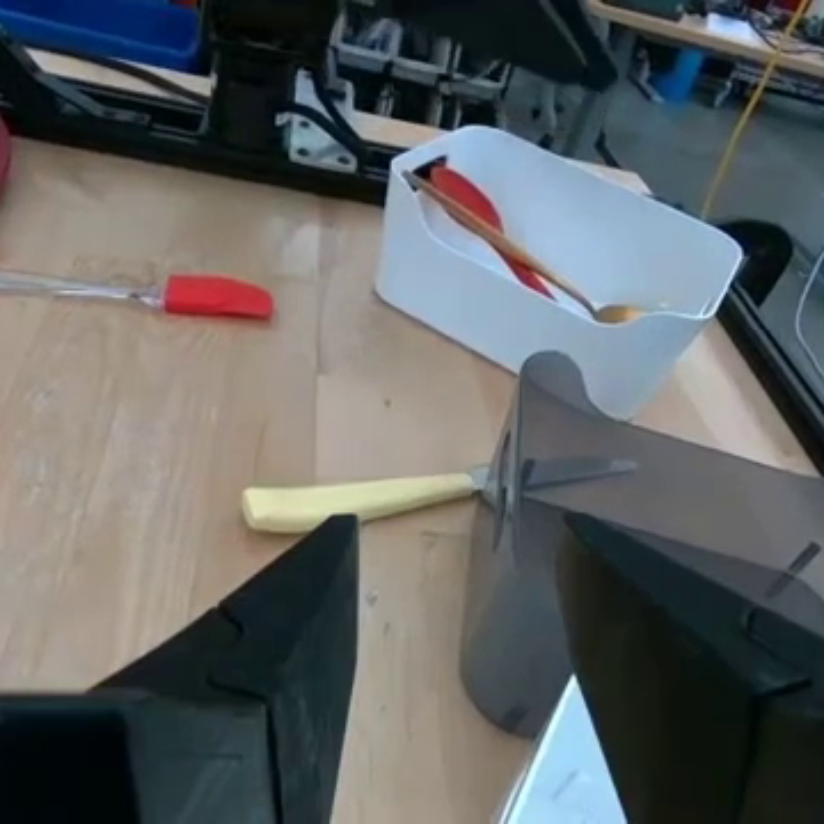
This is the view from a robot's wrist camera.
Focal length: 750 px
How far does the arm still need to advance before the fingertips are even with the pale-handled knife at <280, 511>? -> 0.175 m
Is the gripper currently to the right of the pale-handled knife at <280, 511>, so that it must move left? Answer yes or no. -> yes
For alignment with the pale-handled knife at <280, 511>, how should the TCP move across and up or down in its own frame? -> left 0.053 m and down 0.087 m
